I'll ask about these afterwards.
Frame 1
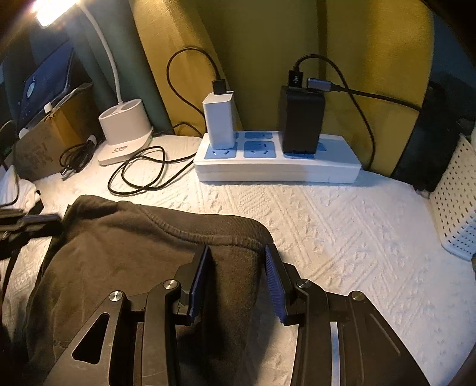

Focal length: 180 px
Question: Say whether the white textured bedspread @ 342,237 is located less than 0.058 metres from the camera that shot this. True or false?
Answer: false

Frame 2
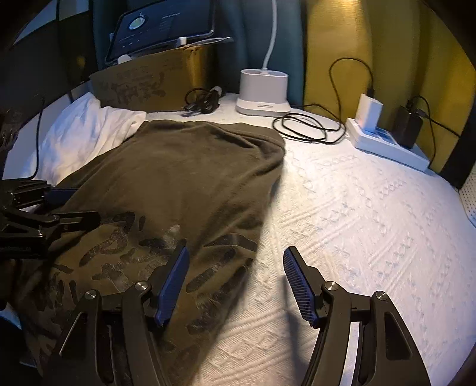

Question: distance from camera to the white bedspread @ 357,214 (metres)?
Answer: Around 0.161 metres.

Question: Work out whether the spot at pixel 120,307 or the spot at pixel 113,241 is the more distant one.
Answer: The spot at pixel 113,241 is deeper.

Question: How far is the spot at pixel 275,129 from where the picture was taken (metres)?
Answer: 0.261 metres or so.

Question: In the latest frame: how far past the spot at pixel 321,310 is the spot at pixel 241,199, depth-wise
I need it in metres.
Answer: The gap is 0.085 metres.

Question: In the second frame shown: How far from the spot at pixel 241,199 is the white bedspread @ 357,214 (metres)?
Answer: About 0.124 metres apart.

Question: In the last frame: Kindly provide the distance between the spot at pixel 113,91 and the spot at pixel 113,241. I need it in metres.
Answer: About 0.368 metres, straight-line.

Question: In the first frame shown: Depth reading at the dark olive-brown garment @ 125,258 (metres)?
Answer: About 0.125 metres from the camera.

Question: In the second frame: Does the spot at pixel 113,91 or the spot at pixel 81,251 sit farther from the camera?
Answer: the spot at pixel 113,91

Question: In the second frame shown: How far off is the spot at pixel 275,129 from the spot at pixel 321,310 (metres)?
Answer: Roughly 0.256 metres in a straight line.

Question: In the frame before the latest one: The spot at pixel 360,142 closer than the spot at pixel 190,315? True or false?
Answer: false

